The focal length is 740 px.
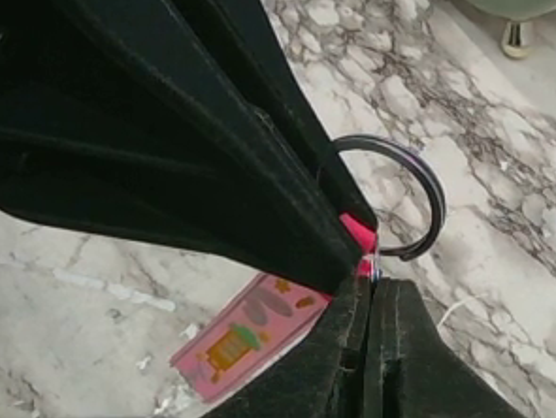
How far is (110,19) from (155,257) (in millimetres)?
287

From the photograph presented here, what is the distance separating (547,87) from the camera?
512 millimetres

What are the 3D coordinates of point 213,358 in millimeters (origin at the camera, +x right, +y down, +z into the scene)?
(-17, 41, 209)

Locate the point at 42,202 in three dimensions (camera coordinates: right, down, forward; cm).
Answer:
(-4.9, -0.1, 16.7)

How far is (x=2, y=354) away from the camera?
1.203 feet

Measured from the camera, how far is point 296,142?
152 millimetres

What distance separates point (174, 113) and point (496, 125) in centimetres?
38.0

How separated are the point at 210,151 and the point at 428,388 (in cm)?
7.5

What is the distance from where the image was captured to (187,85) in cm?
13.4

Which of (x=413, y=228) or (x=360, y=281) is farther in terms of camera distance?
(x=413, y=228)

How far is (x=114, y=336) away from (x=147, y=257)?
0.047 m

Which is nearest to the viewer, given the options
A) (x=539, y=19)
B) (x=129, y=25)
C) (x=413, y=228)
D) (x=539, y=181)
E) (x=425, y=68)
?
(x=129, y=25)

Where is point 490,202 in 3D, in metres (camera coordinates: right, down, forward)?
(0.131, -0.004, 0.444)

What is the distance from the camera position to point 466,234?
1.408ft

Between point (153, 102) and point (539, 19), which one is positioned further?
point (539, 19)

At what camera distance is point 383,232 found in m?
0.424

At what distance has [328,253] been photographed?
156mm

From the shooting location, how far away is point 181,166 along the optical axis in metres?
0.150

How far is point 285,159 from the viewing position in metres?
0.147

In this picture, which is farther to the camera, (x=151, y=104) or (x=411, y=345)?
(x=151, y=104)

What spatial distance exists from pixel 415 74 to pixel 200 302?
0.226 metres

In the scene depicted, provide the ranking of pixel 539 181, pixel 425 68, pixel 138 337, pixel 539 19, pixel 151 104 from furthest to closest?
pixel 539 19
pixel 425 68
pixel 539 181
pixel 138 337
pixel 151 104

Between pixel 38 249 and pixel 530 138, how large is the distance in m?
0.306
